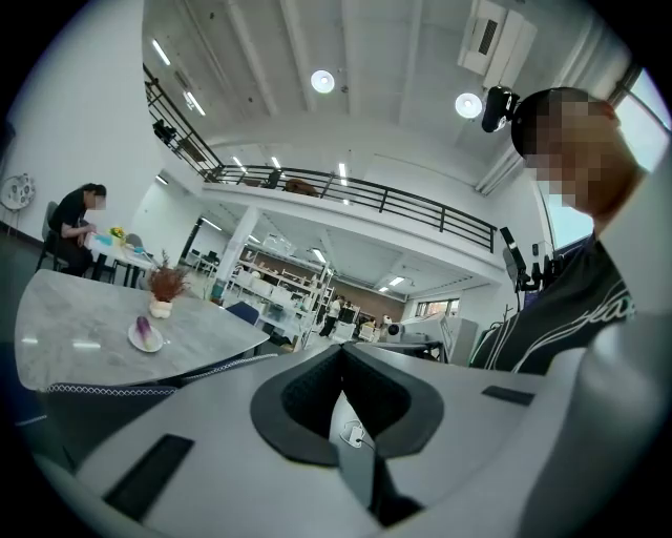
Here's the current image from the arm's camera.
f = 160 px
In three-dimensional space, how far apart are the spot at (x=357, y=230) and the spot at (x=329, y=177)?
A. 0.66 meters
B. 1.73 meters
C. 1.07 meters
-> B
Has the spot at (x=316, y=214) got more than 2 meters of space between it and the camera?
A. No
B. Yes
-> B
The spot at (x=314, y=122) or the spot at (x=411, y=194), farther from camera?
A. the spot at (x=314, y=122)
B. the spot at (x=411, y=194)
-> A
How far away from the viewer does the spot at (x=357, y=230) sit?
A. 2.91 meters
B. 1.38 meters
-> A
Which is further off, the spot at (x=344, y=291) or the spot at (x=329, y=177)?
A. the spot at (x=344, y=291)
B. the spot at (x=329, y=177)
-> A
